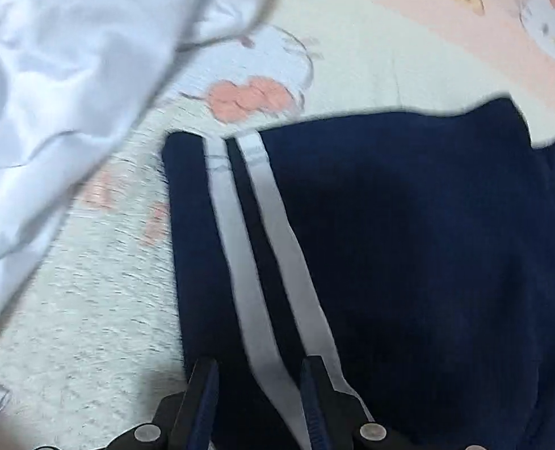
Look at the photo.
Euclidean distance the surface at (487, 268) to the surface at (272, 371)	9.5 cm
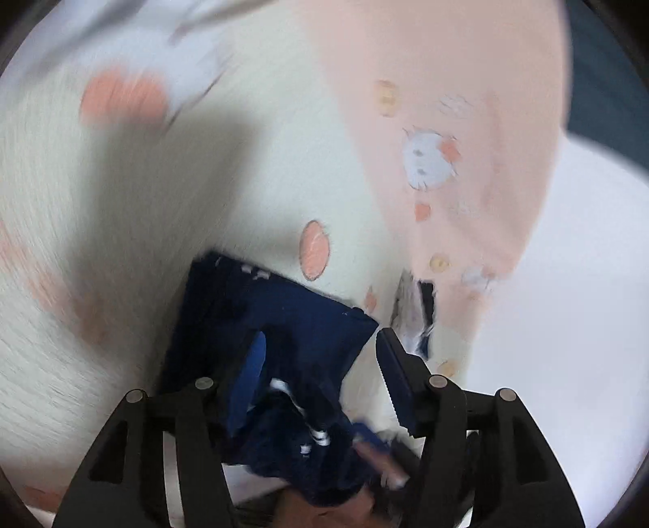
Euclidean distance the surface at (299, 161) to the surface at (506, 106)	41.9 cm
